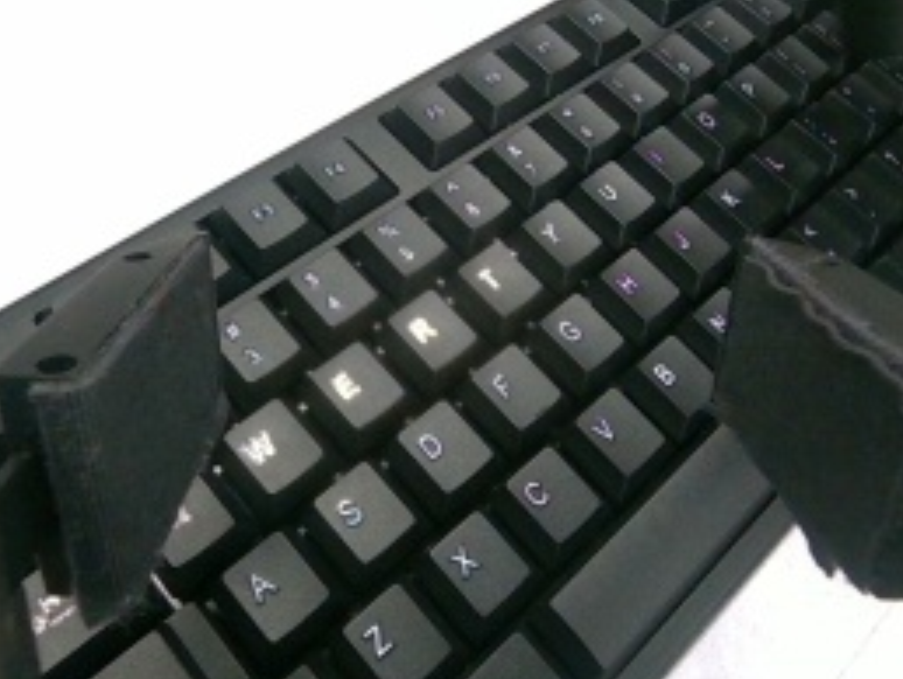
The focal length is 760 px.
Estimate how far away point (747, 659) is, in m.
0.146
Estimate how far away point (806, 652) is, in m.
0.149
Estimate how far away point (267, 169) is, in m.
0.162
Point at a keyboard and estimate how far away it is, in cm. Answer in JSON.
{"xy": [477, 519], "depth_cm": 13.2}
